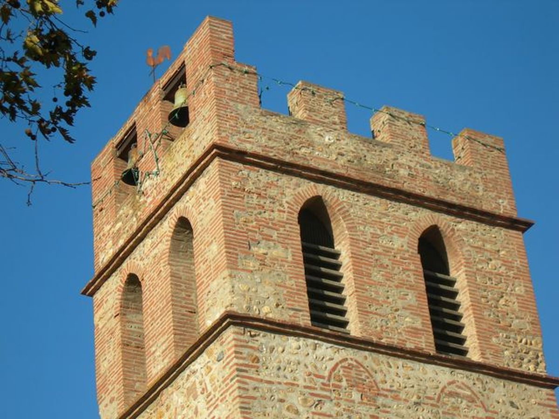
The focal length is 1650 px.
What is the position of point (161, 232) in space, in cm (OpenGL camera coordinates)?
(-189, -37, -2645)

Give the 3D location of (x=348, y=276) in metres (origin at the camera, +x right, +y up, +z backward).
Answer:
(1.06, -1.03, -25.38)

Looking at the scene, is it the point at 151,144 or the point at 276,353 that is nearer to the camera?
the point at 276,353

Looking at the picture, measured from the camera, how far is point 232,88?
86.1 ft

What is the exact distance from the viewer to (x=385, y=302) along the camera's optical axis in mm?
25281

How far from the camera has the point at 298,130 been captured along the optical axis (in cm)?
2636

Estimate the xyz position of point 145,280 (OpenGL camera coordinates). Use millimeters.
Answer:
(-2158, -1145, -26625)

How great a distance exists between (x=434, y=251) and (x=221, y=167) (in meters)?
4.14

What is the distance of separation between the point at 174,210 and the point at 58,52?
36.5 feet

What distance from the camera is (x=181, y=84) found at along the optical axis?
2772 centimetres

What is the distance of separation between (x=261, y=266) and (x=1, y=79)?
32.7 feet

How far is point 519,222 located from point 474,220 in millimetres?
888

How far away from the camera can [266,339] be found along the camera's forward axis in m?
23.5

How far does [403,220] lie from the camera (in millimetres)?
26484

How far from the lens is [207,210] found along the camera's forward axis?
25141 mm

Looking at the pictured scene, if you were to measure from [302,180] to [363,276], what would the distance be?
5.96 ft

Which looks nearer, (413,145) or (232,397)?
(232,397)

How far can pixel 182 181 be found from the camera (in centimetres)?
2595

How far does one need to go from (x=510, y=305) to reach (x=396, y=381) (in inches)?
129

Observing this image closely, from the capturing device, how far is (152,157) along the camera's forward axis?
27531 mm

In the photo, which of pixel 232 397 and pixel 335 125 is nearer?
pixel 232 397
